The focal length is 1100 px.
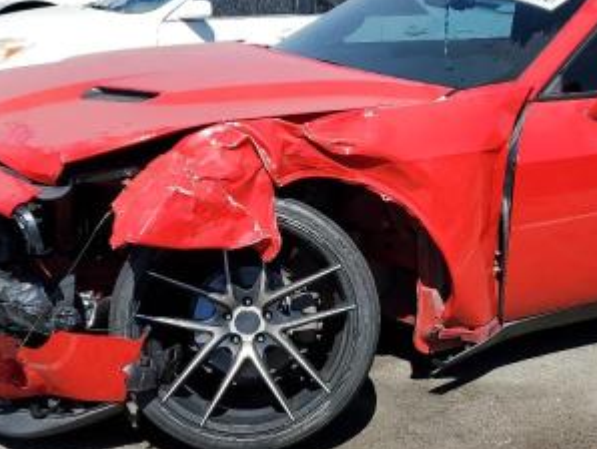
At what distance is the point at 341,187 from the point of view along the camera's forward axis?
3814 mm

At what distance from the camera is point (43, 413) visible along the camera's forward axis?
11.4ft

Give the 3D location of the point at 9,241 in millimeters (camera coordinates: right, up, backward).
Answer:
(-900, -55, -3586)

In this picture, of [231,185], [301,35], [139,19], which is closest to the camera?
[231,185]

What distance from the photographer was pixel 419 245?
382 centimetres

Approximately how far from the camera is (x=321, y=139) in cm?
353

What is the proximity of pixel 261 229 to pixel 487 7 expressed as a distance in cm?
173

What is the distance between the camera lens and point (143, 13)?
8620 mm

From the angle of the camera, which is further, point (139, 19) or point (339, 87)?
point (139, 19)

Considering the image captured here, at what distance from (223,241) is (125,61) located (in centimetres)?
131

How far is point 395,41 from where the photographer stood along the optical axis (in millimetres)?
4566

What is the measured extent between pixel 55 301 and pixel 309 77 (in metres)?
1.19

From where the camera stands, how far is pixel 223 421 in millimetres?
3560

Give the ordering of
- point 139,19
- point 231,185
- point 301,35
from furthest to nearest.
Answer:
point 139,19
point 301,35
point 231,185

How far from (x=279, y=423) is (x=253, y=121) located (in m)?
0.97

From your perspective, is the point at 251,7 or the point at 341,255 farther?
the point at 251,7

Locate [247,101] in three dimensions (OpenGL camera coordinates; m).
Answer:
(-0.16, 0.40, -3.63)

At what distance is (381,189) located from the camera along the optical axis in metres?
3.60

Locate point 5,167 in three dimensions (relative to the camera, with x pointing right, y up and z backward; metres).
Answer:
(-0.88, 0.17, -3.47)

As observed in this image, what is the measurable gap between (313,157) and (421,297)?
2.26 feet

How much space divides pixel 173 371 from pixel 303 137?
843mm

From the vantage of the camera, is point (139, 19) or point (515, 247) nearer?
point (515, 247)

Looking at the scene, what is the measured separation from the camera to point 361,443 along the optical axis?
384cm
